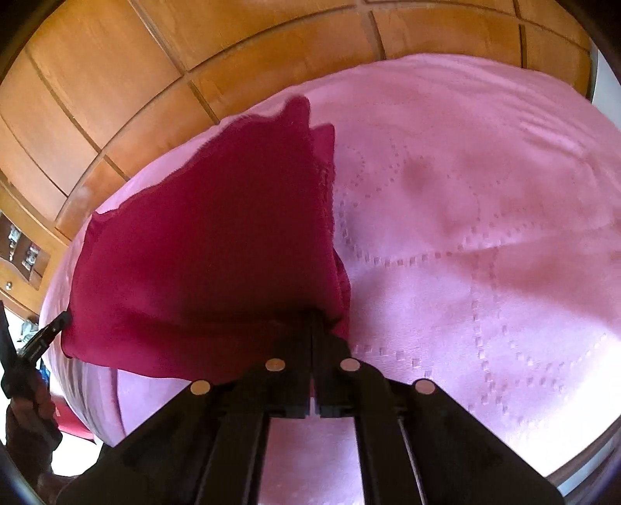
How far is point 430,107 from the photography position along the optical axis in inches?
8.38

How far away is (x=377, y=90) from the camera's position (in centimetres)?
26.4

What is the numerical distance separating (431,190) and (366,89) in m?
0.232

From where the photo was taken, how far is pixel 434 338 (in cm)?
10.5

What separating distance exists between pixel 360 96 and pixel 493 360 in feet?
1.083

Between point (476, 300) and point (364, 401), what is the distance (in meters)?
0.087

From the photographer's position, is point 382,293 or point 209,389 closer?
point 209,389

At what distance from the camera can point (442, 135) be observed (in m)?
0.181

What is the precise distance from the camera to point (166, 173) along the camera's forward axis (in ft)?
1.215

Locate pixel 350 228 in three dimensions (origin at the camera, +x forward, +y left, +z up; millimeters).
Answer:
(157, -26, 21)

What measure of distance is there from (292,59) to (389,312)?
50.1 cm

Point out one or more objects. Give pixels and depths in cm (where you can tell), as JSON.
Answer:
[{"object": "pink bedspread", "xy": [485, 241], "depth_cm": 11.8}, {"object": "white floor strip", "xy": [582, 474]}]

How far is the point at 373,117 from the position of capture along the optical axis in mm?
229

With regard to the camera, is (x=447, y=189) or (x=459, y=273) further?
(x=447, y=189)

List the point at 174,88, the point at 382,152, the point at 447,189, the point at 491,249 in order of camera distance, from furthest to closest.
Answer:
the point at 174,88 → the point at 382,152 → the point at 447,189 → the point at 491,249

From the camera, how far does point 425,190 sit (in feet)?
0.506

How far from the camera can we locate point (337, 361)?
0.082 m

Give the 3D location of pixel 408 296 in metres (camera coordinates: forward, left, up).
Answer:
(0.122, -0.052, -0.019)
